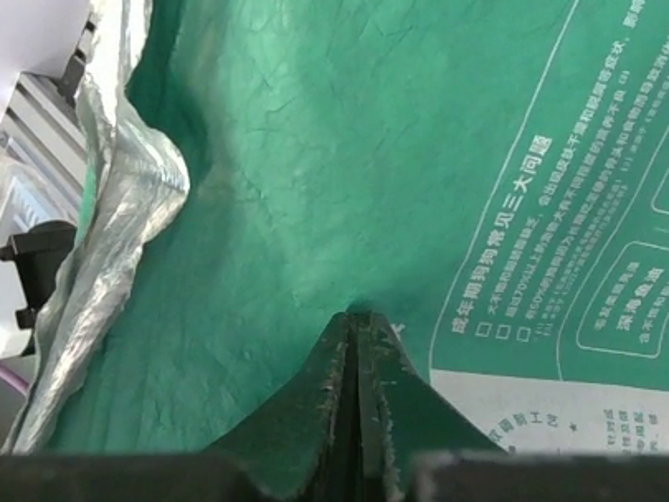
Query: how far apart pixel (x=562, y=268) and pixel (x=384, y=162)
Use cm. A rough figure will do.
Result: Best guess: 6 cm.
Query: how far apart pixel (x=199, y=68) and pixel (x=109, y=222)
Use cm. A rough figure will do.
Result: Best guess: 3 cm.
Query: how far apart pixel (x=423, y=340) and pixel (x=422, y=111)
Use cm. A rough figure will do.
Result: Best guess: 5 cm.
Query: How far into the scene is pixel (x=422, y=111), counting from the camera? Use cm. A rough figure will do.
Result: The depth is 14 cm.
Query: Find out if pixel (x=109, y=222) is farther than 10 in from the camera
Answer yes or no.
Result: No.
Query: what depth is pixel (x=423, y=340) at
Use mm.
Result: It's roughly 157 mm from the lens.
